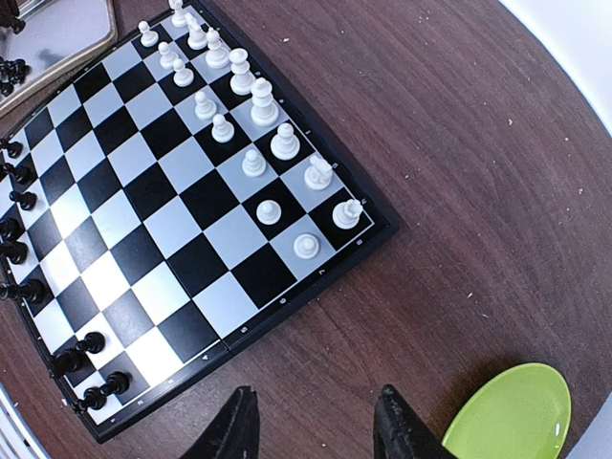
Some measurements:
How far is the point at column 269, row 99 from me, looking through this camera in inches? No need to be exact. Tell me briefly.
Looks like 8 inches.
How far does the point at column 239, row 191 lie from the point of view of this shot in inches? No need to be exact. Answer in a sentence.
The point at column 239, row 191 sits about 8 inches away.
The point at column 172, row 368 vs the point at column 381, row 321, which is nearer the lens? Tell me briefly.
the point at column 172, row 368
Distance from the point at column 401, row 302 to the point at column 572, row 252 in inches? No need to be exact. Tell me briefly.
Around 8 inches, point to point.
What's the range from the camera to the point at column 471, row 432 in inches? No need to be exact. Tell me briefly.
8 inches, roughly.
Find the depth of the point at column 401, row 302. I need it in inches. No need to be exact. Answer in a sentence.
I'd estimate 9 inches.
distance from camera to the point at column 572, row 252 in inches? No need to be exact. Answer in a sentence.
The camera is 10 inches from the point at column 572, row 252.
